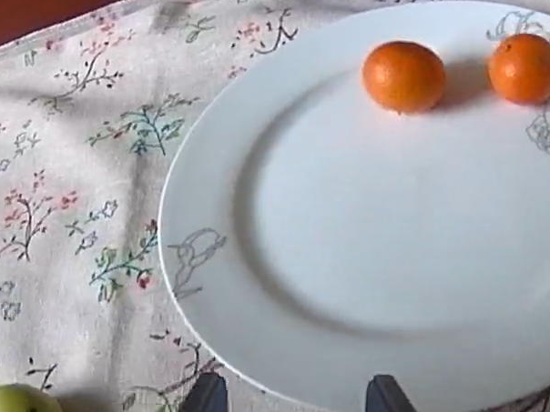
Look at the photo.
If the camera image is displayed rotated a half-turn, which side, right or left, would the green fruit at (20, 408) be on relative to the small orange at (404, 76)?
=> Right.
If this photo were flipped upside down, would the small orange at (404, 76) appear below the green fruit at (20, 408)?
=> Yes.
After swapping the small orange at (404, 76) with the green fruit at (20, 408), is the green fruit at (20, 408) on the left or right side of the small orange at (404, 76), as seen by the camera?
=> Right.
